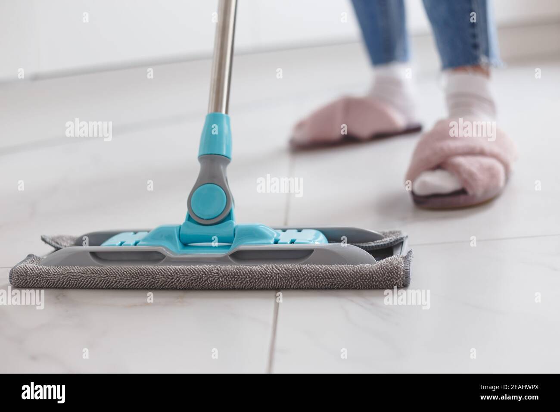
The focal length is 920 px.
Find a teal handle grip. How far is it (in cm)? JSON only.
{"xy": [216, 135], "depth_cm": 97.0}
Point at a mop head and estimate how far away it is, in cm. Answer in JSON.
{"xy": [222, 275], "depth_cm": 90.6}
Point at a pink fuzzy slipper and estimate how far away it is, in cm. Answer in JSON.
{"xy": [349, 123], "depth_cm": 162.0}
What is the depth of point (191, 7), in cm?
196.8
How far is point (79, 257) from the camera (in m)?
0.942
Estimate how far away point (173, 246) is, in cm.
94.0
